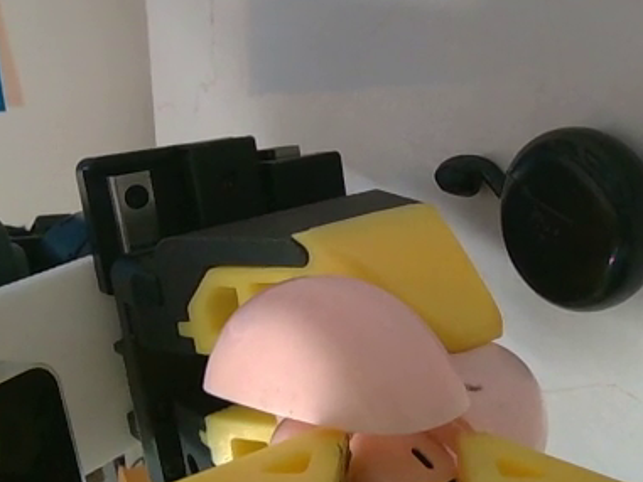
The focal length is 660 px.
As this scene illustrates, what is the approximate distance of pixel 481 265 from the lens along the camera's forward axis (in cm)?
23.2

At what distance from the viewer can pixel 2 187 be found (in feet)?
2.31

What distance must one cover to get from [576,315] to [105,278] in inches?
5.38

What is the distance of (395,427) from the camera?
0.311 ft

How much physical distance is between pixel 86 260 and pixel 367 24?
152mm

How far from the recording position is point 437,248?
0.418ft

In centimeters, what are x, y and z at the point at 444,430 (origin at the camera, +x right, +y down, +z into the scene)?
(1.9, 2.9, 10.1)

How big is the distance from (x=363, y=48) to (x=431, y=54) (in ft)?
0.17

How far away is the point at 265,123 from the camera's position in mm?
402

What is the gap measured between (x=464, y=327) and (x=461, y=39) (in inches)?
5.17

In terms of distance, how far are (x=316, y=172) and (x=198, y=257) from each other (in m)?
0.07

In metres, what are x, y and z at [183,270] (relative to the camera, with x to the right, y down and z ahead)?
(-0.031, 0.007, 0.157)

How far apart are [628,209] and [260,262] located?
0.294 ft

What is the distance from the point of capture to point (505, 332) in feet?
0.74

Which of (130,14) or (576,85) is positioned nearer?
(576,85)

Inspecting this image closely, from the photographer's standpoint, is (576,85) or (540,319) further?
(540,319)

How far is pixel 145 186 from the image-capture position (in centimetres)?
18.8

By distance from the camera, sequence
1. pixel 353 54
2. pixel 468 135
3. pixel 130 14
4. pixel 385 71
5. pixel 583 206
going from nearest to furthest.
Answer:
pixel 583 206
pixel 468 135
pixel 385 71
pixel 353 54
pixel 130 14

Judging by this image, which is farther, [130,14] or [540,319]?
[130,14]

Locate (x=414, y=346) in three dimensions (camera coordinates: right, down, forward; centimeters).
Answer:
(1.5, 1.6, 10.3)

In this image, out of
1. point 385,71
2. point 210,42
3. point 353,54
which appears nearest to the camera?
point 385,71

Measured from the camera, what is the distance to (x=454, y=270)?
4.97 inches

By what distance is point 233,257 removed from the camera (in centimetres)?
14.0
